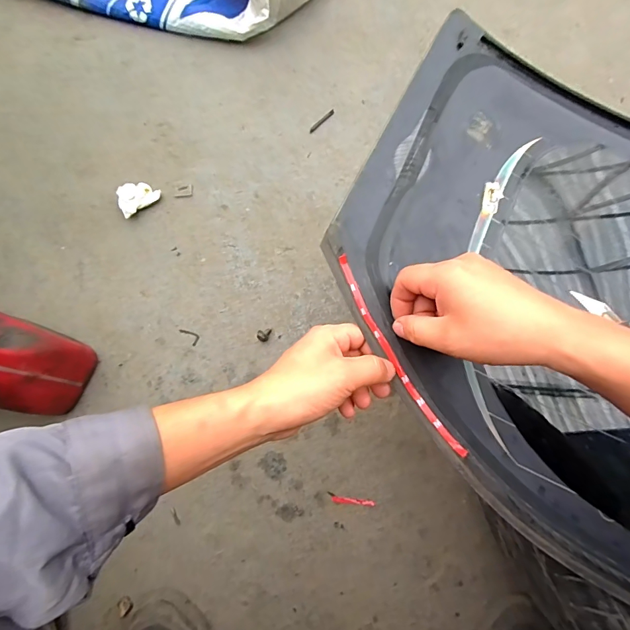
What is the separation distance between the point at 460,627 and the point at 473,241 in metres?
0.48

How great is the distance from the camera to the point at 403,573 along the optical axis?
0.50 m

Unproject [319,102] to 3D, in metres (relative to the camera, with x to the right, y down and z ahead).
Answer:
(0.008, -0.397, 0.706)

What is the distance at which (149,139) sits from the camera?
68.1cm

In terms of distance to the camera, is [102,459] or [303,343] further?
[303,343]

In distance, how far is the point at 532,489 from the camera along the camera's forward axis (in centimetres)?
30.9

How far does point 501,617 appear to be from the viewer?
46.2 centimetres

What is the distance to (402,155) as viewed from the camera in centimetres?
35.0

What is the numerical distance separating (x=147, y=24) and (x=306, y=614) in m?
1.04

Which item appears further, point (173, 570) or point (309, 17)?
point (309, 17)

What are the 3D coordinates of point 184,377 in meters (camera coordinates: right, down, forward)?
(-0.196, 0.094, 0.569)

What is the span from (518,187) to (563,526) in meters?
0.30

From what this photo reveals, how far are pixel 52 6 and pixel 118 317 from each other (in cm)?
68.4

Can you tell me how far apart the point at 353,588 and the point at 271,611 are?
0.11 m

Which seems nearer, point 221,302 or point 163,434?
point 163,434

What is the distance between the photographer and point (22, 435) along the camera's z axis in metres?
0.21

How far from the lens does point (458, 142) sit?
1.207 ft

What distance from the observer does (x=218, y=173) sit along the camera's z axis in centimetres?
66.5

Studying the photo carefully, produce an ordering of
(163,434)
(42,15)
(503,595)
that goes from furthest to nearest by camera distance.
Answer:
(42,15) > (503,595) > (163,434)

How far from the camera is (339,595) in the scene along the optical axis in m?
0.49

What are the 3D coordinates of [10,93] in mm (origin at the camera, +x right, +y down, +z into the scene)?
(-588, -427, 729)

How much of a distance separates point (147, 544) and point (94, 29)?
934 mm

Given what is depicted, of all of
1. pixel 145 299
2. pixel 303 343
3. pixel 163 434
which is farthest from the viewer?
pixel 145 299
